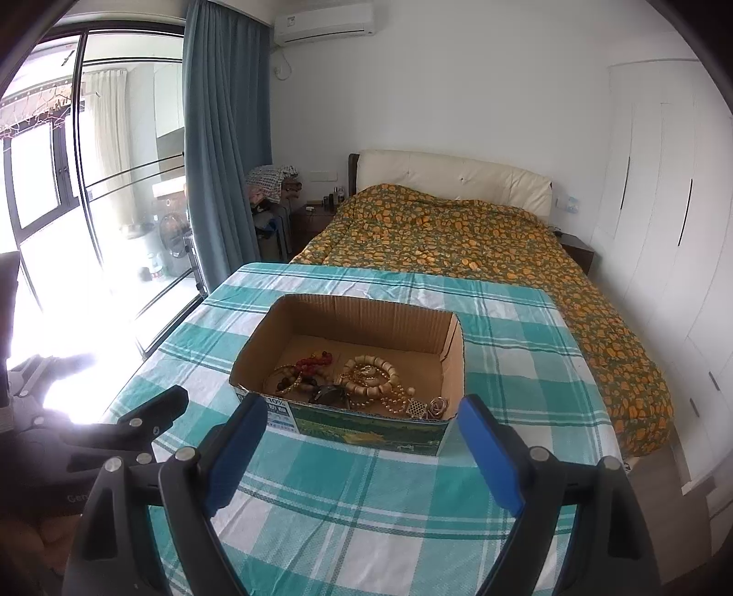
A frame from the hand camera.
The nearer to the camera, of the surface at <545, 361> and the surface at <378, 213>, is the surface at <545, 361>.
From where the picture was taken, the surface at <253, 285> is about 0.676 metres away.
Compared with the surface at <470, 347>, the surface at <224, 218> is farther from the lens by 1.105 metres.
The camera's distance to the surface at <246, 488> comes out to 0.280 metres.
